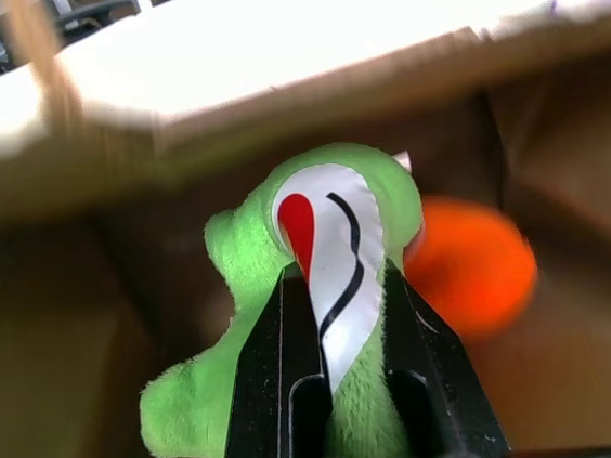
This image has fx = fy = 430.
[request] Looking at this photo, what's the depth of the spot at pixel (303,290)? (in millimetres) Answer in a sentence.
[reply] In this image, the depth of the spot at pixel (303,290) is roughly 72 mm.
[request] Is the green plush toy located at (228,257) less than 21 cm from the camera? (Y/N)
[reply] Y
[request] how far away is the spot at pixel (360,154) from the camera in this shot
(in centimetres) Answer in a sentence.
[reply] The spot at pixel (360,154) is at a depth of 10.1 cm.
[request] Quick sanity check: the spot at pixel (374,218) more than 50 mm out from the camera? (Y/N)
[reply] Y
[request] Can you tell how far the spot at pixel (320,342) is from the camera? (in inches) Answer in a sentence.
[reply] The spot at pixel (320,342) sits 2.5 in from the camera.
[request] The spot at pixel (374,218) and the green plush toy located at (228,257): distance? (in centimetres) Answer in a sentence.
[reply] The straight-line distance between the spot at pixel (374,218) and the green plush toy located at (228,257) is 5.3 cm.
